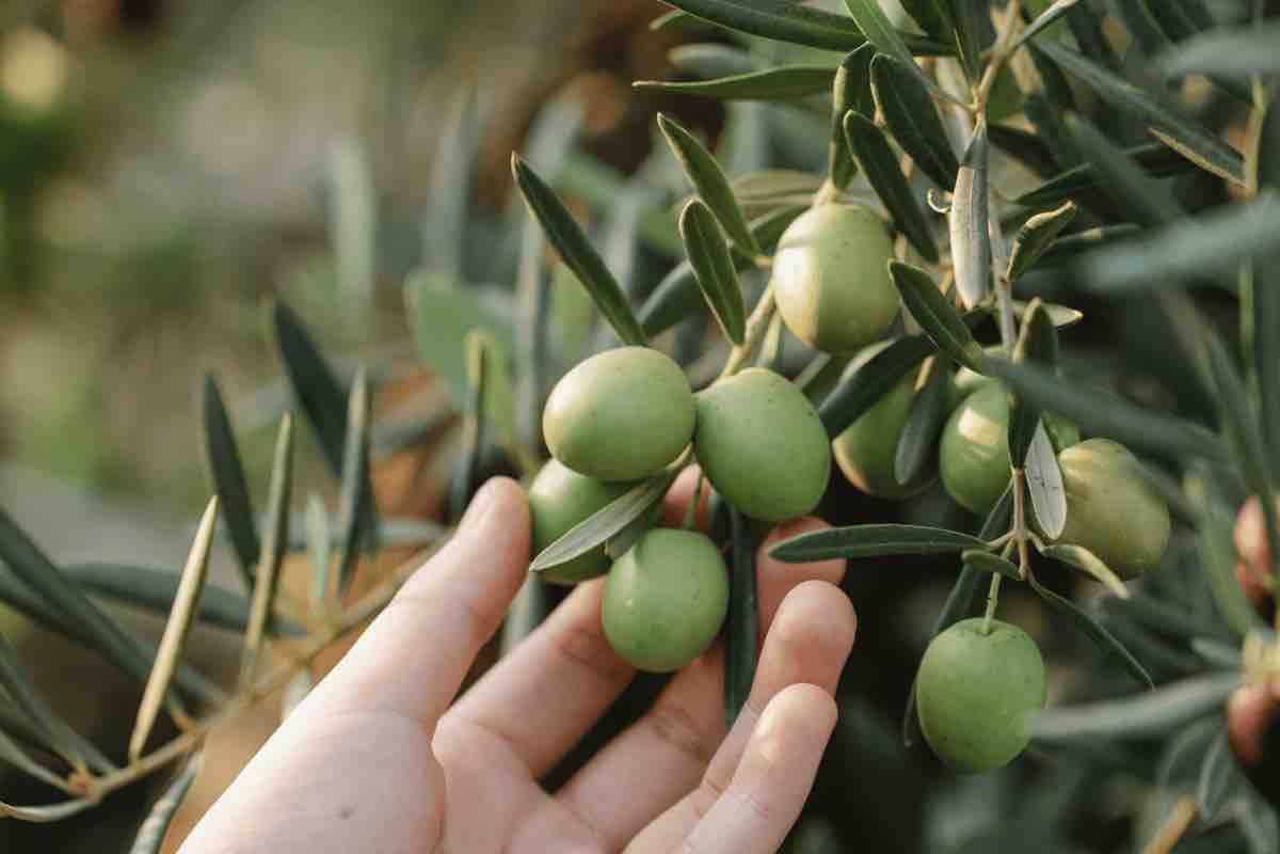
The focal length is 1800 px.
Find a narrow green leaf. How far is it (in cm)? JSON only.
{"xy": [270, 548], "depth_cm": 38.1}
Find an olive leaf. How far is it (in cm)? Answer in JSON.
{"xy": [175, 631], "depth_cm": 35.4}
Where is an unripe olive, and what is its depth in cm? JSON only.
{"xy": [979, 694], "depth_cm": 31.0}
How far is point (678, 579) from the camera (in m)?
0.339
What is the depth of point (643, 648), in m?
0.341
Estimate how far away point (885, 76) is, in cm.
31.4
